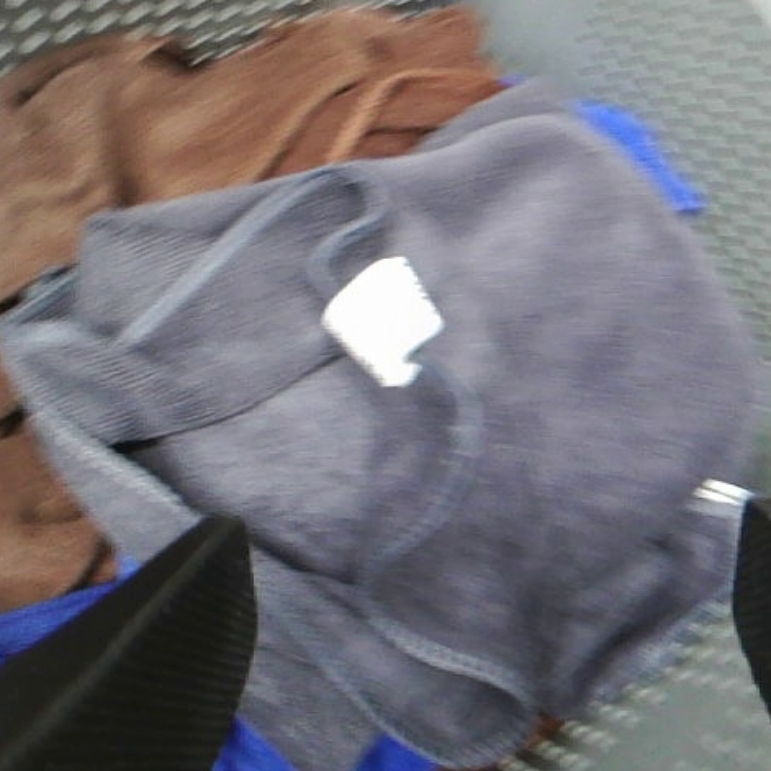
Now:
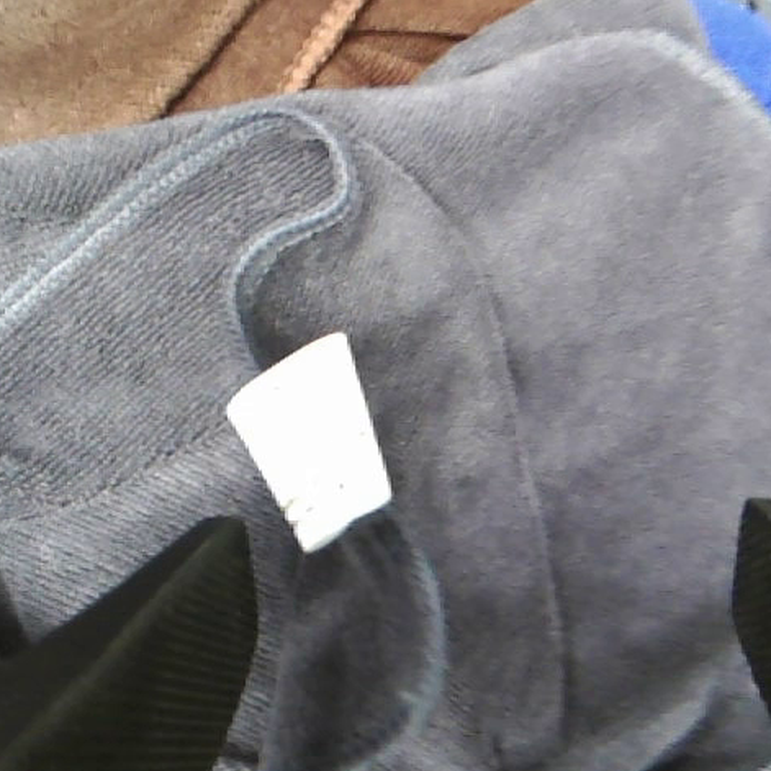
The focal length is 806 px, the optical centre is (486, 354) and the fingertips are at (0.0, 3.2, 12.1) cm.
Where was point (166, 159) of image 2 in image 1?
[266, 201]
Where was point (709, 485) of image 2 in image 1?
[635, 406]
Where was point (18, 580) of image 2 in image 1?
[190, 467]
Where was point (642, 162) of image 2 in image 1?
[556, 194]
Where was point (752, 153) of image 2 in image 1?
[627, 183]
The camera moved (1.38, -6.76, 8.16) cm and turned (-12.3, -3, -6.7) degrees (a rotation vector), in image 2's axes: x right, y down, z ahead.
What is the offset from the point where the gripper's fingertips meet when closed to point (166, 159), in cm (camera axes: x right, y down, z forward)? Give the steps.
Match in image 1: (266, 201)
Lens distortion: small
Corrected for the turn = (266, 201) rotated by (12.3, 3, 6.7) degrees = (328, -10)
Parallax in y = -10 - 159 = -169 px
Pixels from centre = -10 - 354 = -364 px
Depth = (focal length * move down - pixels from centre * move ahead) / parallax = (806 * (-6.76) - (-364) * 8.16) / (-169) = (-5448.56 - (-2970.24)) / (-169) = -2478.32 / (-169) = 14.7 cm
Right of the camera = (x - centre x) * depth / focal length = (166 - 486) * 14.7 / 806 = -5.8 cm
Down from the camera = (y - centre y) * depth / focal length = (159 - 354) * 14.7 / 806 = -3.6 cm
From the fingertips = (right, down, depth) - fingertips = (-5.8, -3.6, 14.7) - (0.0, 3.2, 12.1) = (-5.8, -6.8, 2.6) cm
Would closing now pinch that exact spot? no
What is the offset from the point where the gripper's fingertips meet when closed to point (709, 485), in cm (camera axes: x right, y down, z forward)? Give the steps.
Match in image 1: (635, 406)
Lens distortion: small
Corrected for the turn = (635, 406) rotated by (12.3, 3, 6.7) degrees = (683, 252)
Parallax in y = 252 - 485 = -233 px
Pixels from centre = 252 - 354 = -102 px
Depth = (focal length * move down - pixels from centre * move ahead) / parallax = (806 * (-6.76) - (-102) * 8.16) / (-233) = (-5448.56 - (-832.32)) / (-233) = -4616.24 / (-233) = 19.8 cm
Right of the camera = (x - centre x) * depth / focal length = (709 - 486) * 19.8 / 806 = 5.5 cm
Down from the camera = (y - centre y) * depth / focal length = (485 - 354) * 19.8 / 806 = 3.2 cm
From the fingertips = (right, down, depth) - fingertips = (5.5, 3.2, 19.8) - (0.0, 3.2, 12.1) = (5.5, 0.0, 7.7) cm
Would closing now pinch that exact spot? no
